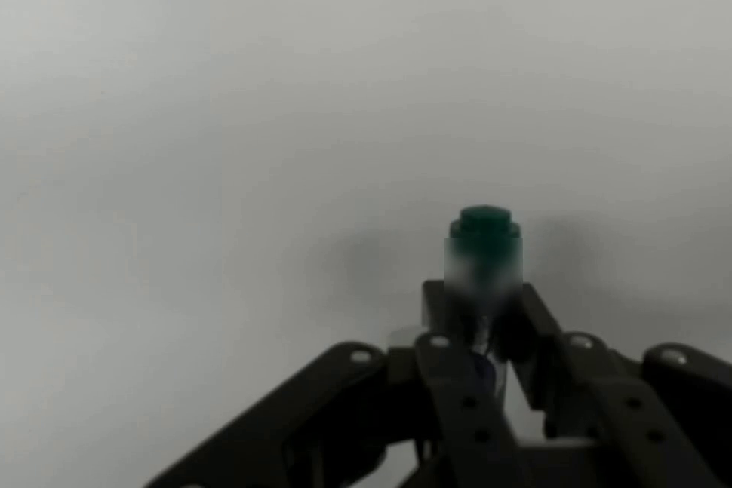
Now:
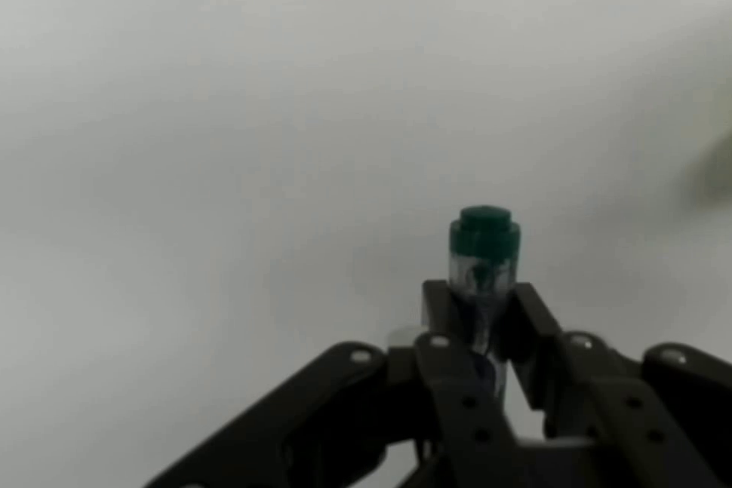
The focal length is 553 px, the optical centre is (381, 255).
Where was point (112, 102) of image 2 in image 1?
[171, 128]
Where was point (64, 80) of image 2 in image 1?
[116, 97]
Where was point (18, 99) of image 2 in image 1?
[61, 117]
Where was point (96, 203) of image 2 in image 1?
[142, 244]
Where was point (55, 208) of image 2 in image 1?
[94, 246]
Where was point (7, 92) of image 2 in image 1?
[50, 108]
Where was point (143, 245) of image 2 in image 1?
[192, 297]
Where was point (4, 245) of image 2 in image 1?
[32, 284]
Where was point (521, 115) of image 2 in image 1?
[674, 175]
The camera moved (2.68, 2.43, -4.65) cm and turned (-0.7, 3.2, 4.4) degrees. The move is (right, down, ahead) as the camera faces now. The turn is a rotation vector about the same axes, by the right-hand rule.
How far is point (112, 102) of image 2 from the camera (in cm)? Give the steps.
Match in image 1: (171, 128)
Lens distortion: small
Corrected for the turn = (171, 128) rotated by (0.7, -3.2, -4.4) degrees = (125, 136)
Shift in y = 136 - 102 = 34 px
Pixels from centre = 136 - 255 = -119 px
Depth = (focal length × move down - pixels from centre × move ahead) / shift = (553 × 2.43 - (-119) × (-4.65)) / 34 = (1343.79 - 553.35) / 34 = 790.44 / 34 = 23.2 cm
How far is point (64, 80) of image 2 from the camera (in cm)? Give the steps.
Match in image 1: (116, 97)
Lens distortion: small
Corrected for the turn = (116, 97) rotated by (0.7, -3.2, -4.4) degrees = (64, 108)
Shift in y = 108 - 80 = 28 px
Pixels from centre = 108 - 255 = -147 px
Depth = (focal length × move down - pixels from centre × move ahead) / shift = (553 × 2.43 - (-147) × (-4.65)) / 28 = (1343.79 - 683.55) / 28 = 660.24 / 28 = 23.6 cm
